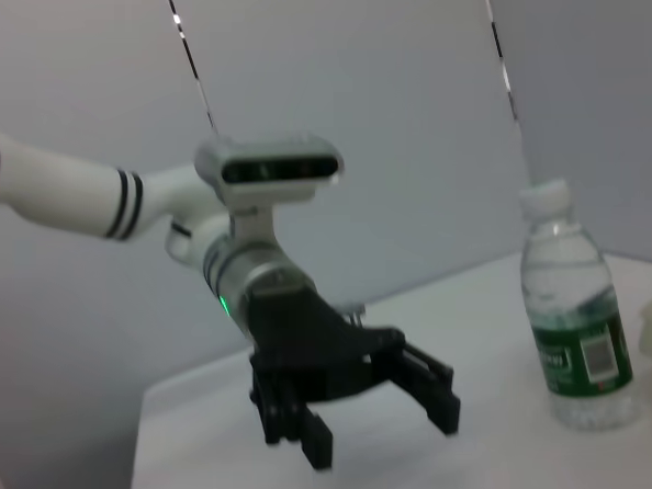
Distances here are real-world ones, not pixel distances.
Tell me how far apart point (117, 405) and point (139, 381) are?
43 millimetres

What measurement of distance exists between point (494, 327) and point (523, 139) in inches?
13.54

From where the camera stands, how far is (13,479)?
0.877 m

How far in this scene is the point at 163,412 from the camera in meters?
0.757

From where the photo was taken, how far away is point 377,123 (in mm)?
905

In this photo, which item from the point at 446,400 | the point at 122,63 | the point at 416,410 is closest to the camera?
the point at 446,400

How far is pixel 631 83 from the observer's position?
69.6 cm

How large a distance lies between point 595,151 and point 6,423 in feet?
2.657

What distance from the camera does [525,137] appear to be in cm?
93.7

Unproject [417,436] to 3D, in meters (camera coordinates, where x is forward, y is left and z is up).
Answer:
(0.539, -0.074, -0.156)

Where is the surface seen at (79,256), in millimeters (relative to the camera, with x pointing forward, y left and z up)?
(851, 314, -15)

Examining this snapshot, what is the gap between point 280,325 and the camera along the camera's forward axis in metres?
0.420

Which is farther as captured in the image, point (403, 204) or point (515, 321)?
point (403, 204)

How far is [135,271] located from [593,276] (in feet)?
1.964

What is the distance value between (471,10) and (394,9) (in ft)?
0.354

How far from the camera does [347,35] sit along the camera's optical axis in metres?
0.876

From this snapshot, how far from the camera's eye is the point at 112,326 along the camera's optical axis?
0.873 m

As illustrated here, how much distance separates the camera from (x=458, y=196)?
946mm

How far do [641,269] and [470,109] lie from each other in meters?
0.316

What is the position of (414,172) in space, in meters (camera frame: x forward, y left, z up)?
(0.927, -0.123, 0.100)

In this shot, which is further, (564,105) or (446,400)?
(564,105)

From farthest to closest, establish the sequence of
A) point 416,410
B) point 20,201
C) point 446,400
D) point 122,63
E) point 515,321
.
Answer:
point 122,63 → point 515,321 → point 416,410 → point 20,201 → point 446,400

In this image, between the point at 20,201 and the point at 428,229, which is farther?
the point at 428,229
